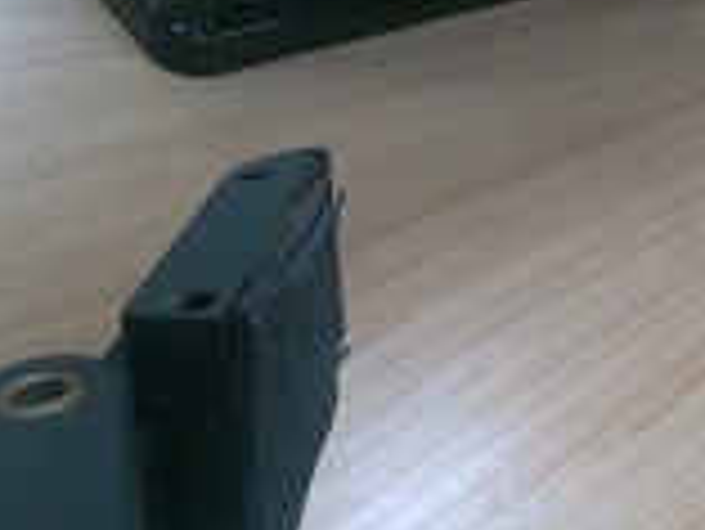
[request] Of the spot at pixel (285, 397) and the spot at pixel (105, 235), which lies nearer to the camera?
[reply] The spot at pixel (285, 397).
[request] Of the spot at pixel (653, 69) and the spot at pixel (226, 343), which lies nearer to the camera?
[reply] The spot at pixel (226, 343).
[request] Of the spot at pixel (2, 92) and the spot at pixel (348, 2), which lies nearer to the camera?
[reply] The spot at pixel (2, 92).
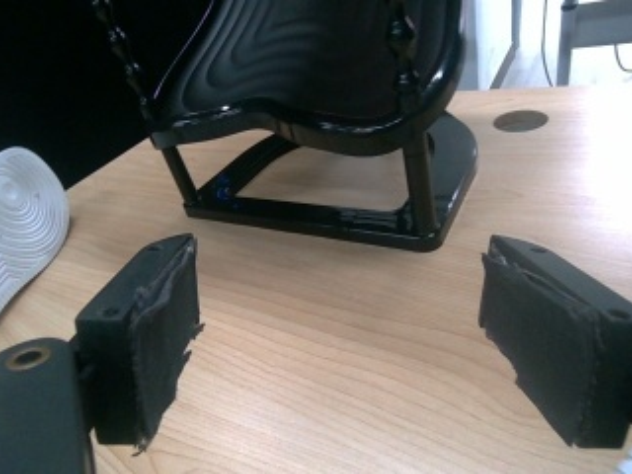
[request] Of the spot at pixel (34, 62) and the spot at pixel (301, 103), which lies nearer to the camera?
[reply] The spot at pixel (301, 103).
[request] Of the spot at pixel (50, 66) and the spot at pixel (277, 216), which lies nearer to the camera?
[reply] The spot at pixel (277, 216).
[request] Of the spot at pixel (469, 145) and the spot at pixel (508, 453), which lies nearer to the camera?
[reply] The spot at pixel (508, 453).
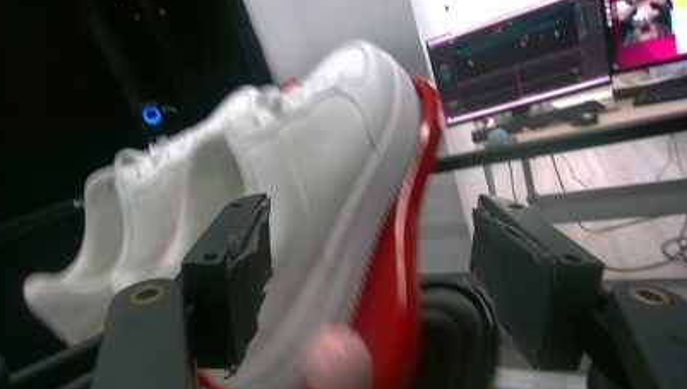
[request] Of the spot at pixel (105, 64) and the spot at pixel (12, 136), which lies nearer to the camera?
[reply] The spot at pixel (12, 136).
[request] Of the spot at pixel (519, 47) and the spot at pixel (4, 208), which lies nearer to the camera?
[reply] The spot at pixel (4, 208).
[request] Of the spot at pixel (149, 297) and the spot at pixel (26, 48), which lies nearer to the camera?
[reply] The spot at pixel (149, 297).
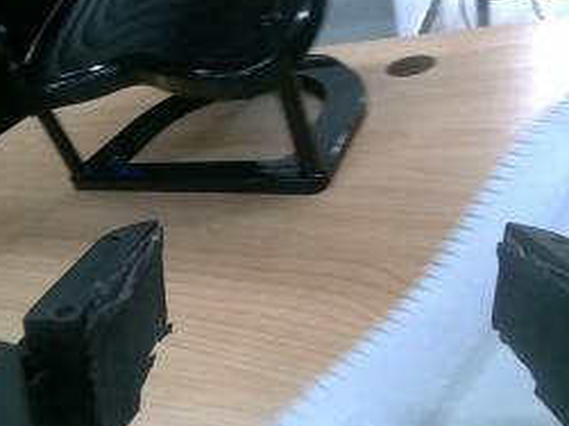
[request] Of the spot at pixel (239, 32) and the spot at pixel (10, 30), which lies nearer to the camera?
[reply] The spot at pixel (239, 32).
[request] Of the spot at pixel (78, 302) and the spot at pixel (295, 372), which lies nearer to the camera?
[reply] The spot at pixel (78, 302).
[request] Of the spot at pixel (103, 121) and the spot at pixel (3, 12), which lies nearer to the camera?
[reply] The spot at pixel (3, 12).
